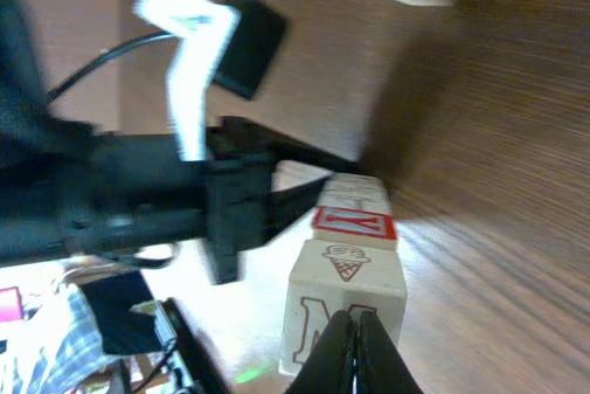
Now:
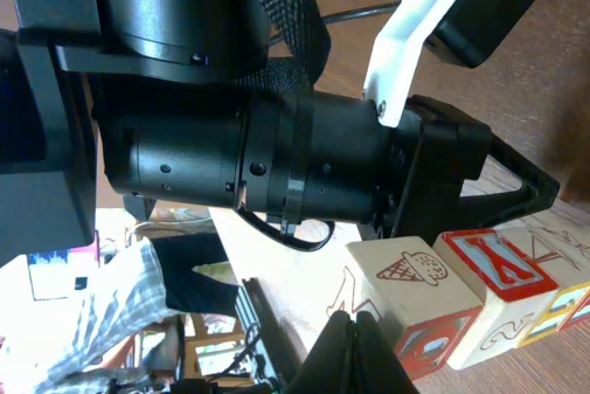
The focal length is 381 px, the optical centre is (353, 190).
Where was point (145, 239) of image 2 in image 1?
[72, 286]
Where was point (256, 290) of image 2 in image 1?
[173, 308]
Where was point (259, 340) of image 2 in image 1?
[176, 353]
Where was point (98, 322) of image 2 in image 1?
[25, 385]
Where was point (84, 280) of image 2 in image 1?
[4, 343]
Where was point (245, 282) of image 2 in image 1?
[162, 302]
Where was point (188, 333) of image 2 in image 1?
[135, 378]
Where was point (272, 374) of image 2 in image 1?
[190, 383]
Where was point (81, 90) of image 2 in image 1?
out of view
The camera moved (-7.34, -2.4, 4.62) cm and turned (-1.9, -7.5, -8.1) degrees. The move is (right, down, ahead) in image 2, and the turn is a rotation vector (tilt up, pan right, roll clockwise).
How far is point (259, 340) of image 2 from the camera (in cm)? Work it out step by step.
In image 1: (176, 353)
Lens distortion: small
With the camera's turn undone = (176, 353) rotated by (1.9, 7.5, 8.1) degrees = (216, 309)
Parallax in x = 216 − 259 = -43 px
Pixels from centre = 216 − 353 = -137 px
Depth = (focal length × move right − pixels from centre × move ahead) ÷ parallax = (381 × (-7.34) − (-137) × 4.62) ÷ (-43) = (-2796.54 − (-632.94)) ÷ (-43) = -2163.6 ÷ (-43) = 50.3 cm
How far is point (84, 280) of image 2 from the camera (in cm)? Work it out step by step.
In image 1: (4, 343)
Lens distortion: small
With the camera's turn undone = (4, 343) rotated by (1.9, 7.5, 8.1) degrees = (75, 272)
Parallax in x = 75 − 84 = -9 px, too small to triangulate
Estimated depth ≈ 167.2 cm
